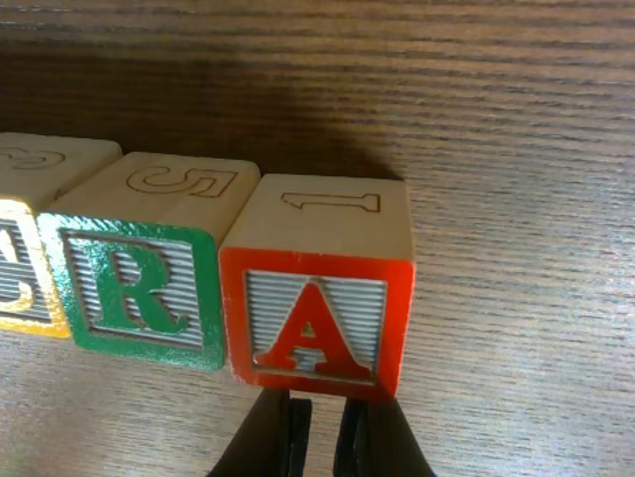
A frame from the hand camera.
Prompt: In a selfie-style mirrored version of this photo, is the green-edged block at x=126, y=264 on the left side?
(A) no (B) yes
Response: A

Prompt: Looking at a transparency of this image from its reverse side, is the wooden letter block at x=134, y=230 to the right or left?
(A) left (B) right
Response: B

